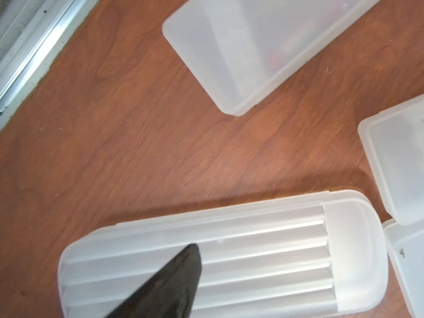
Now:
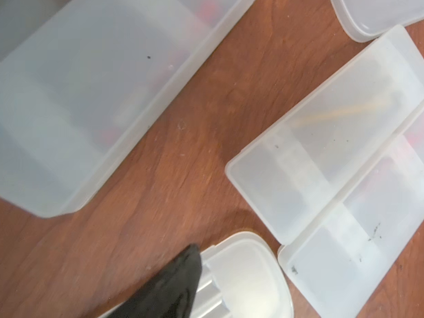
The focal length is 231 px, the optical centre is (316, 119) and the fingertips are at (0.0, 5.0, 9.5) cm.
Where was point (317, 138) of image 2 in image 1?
out of view
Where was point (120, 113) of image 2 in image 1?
[287, 41]
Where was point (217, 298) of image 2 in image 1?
[323, 239]
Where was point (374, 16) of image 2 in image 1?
out of view
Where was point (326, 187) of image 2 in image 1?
out of view
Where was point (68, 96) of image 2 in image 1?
[255, 14]
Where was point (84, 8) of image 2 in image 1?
out of view
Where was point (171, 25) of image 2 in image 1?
out of view
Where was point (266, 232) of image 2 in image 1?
[377, 201]
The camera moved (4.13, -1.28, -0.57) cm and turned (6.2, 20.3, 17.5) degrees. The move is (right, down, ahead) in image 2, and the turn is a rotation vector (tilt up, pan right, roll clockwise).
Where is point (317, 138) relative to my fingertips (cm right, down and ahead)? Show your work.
Same point in image 1: out of view, so can't triangulate
Depth ≈ 17.7 cm
Right of the camera = (x - centre x) × depth / focal length = (317 - 316) × 17.7 / 231 = 0.1 cm
Down from the camera = (y - centre y) × depth / focal length = (138 - 119) × 17.7 / 231 = 1.5 cm
From the fingertips = (right, down, depth) - fingertips = (0.1, 1.5, 17.7) - (0.0, 5.0, 9.5) = (0.1, -3.5, 8.2) cm
Between the fingers? no
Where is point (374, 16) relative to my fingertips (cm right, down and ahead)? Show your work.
Same point in image 1: out of view, so can't triangulate
Depth ≈ 22.5 cm
Right of the camera ≈ 5.8 cm
Down from the camera ≈ -9.4 cm
From the fingertips = (right, down, depth) - fingertips = (5.8, -9.4, 22.5) - (0.0, 5.0, 9.5) = (5.8, -14.4, 13.0) cm
Between the fingers? no
